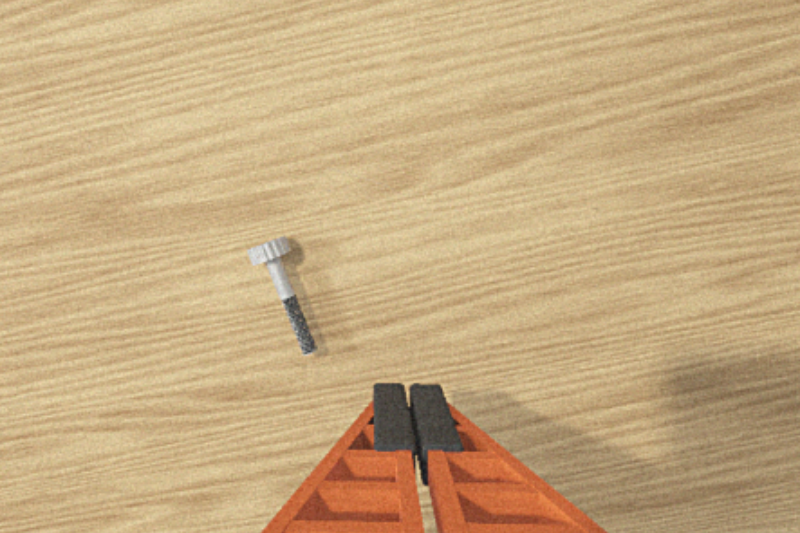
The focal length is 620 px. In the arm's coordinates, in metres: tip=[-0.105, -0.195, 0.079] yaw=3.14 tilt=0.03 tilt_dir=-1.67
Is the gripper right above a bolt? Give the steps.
Bolt: at (284, 288)
Spot straight below the gripper: (396, 348)
Error right in the picture ≈ -0.032 m
Error up in the picture ≈ 0.020 m
Picture right, in the arm's axes = (cos(yaw), sin(yaw)) = (cos(3.14), sin(3.14)) = (-1.000, 0.002)
Picture up, in the arm's axes = (-sin(yaw), cos(yaw)) = (-0.002, -1.000)
Move = error right × picture right + error up × picture up = -0.032 × (-1.000, 0.002) + 0.020 × (-0.002, -1.000) = (0.032, -0.020) m
Target = tip + move = (-0.105, -0.195) + (0.032, -0.020) = (-0.073, -0.215) m
Distance to move = √(0.032² + (-0.020)²) = 0.038 m
Lined up (within 0.02 m)? 0.038 ≥ 0.02, so no
